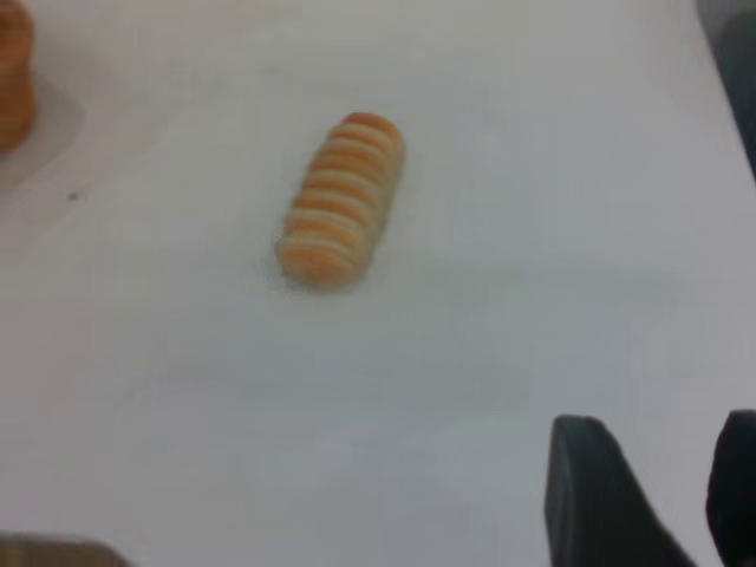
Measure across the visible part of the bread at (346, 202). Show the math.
Physical size ≈ 6.5 cm
Endpoints: (301, 183), (387, 220)
Size in pixels = √((387 − 301)² + (220 − 183)²) = 94 px
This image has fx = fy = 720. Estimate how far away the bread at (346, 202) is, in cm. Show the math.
Distance from the camera = focal length × physical size / size in pixels = 720 × 6.5 / 94 = 49.8 cm
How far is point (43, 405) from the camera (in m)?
0.448
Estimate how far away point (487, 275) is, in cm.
50.1
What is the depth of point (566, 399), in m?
0.454
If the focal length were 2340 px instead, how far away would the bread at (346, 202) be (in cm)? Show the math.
Distance from the camera = focal length × physical size / size in pixels = 2340 × 6.5 / 94 = 161.8 cm
